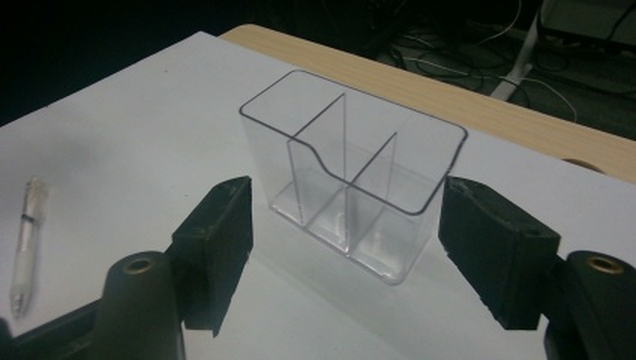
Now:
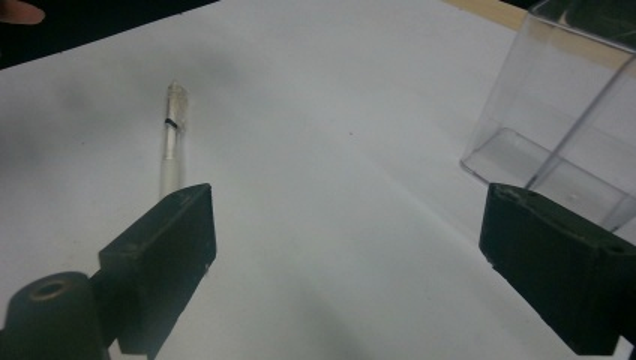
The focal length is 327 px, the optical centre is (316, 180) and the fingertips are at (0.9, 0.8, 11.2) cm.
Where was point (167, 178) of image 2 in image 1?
[20, 268]
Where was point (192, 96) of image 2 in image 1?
[52, 186]
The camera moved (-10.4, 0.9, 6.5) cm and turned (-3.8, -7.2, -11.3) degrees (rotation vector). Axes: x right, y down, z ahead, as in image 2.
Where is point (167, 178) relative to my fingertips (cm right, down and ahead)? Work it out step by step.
Match in image 1: (20, 268)
Lens distortion: small
With the camera's turn undone = (20, 268) rotated by (3.8, 7.2, 11.3) degrees = (82, 189)
Disparity in x = 82 - 167 = -85 px
Pixels from centre = 82 - 316 = -234 px
Depth = (focal length * move right - pixels from centre * move ahead) / disparity = (327 * (-10.4) - (-234) * 6.5) / (-85) = (-3400.8 - (-1521)) / (-85) = -1879.8 / (-85) = 22.1 cm
Right of the camera = (x - centre x) * depth / focal length = (167 - 316) * 22.1 / 327 = -10.1 cm
Down from the camera = (y - centre y) * depth / focal length = (178 - 180) * 22.1 / 327 = -0.1 cm
From the fingertips = (right, down, depth) - fingertips = (-10.1, -0.1, 22.1) - (0.9, 0.8, 11.2) = (-11.0, -0.9, 10.9) cm
Would closing now pinch that exact spot? no
